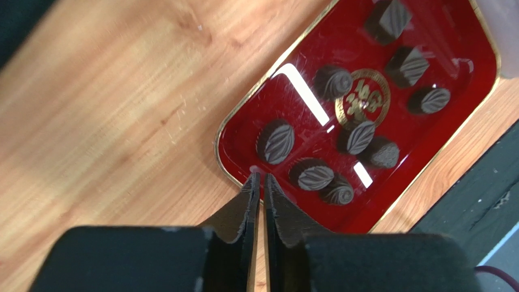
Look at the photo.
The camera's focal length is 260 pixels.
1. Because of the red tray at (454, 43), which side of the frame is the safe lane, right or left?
left
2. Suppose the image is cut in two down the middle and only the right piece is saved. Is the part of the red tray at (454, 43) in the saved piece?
yes
